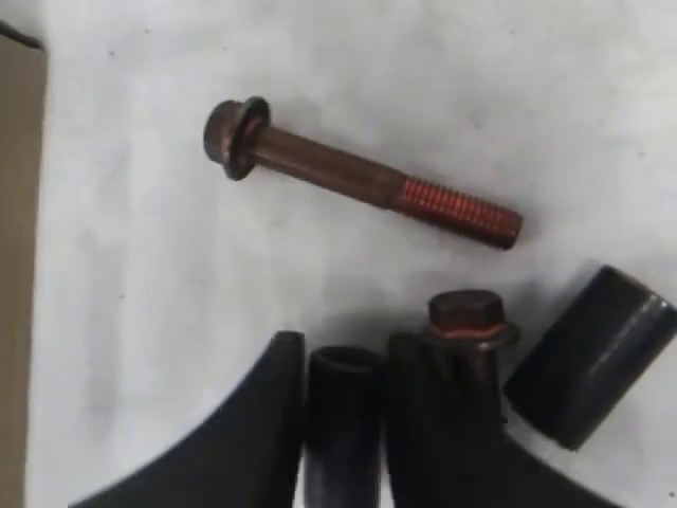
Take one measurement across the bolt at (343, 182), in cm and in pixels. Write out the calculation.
True size ~ 6.2 cm
Endpoints: (207, 121), (452, 231)
Size in the image = sqrt((452 - 207)**2 + (231 - 121)**2) = 269 px
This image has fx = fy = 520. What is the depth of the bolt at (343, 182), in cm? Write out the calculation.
Depth = focal length * true size / size in the image = 520 * 6.2 / 269 = 12.0 cm
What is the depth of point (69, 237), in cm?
15.0
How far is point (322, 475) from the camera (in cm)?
10.9
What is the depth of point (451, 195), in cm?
11.5
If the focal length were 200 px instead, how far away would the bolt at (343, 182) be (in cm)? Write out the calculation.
Depth = focal length * true size / size in the image = 200 * 6.2 / 269 = 4.6 cm
